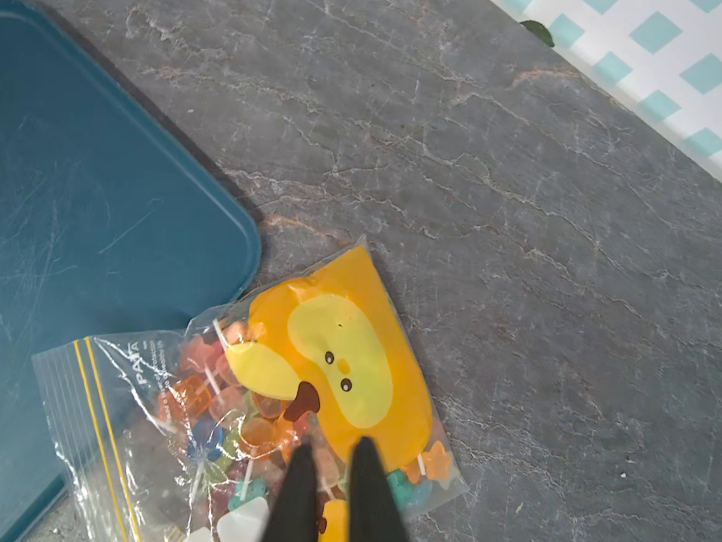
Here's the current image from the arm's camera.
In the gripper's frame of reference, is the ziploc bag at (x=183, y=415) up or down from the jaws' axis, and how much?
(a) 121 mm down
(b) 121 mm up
a

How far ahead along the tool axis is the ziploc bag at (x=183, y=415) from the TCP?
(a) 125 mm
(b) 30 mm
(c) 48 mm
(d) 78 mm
a

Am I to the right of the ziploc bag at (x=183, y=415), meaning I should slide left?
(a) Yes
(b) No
a

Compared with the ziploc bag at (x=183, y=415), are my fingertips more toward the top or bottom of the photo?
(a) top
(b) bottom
b

